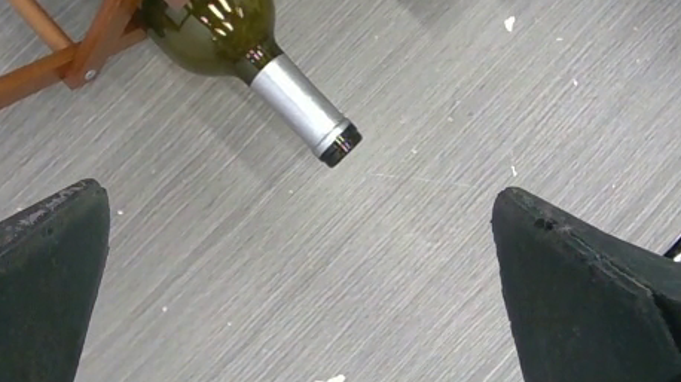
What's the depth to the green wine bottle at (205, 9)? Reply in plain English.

It's about 353 mm away.

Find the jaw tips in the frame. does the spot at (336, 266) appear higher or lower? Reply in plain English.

In the frame, the spot at (336, 266) appears lower than the jaw tips.

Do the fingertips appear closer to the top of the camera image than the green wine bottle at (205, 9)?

No.

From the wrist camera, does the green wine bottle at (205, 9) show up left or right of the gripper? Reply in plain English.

Confirmed: left.

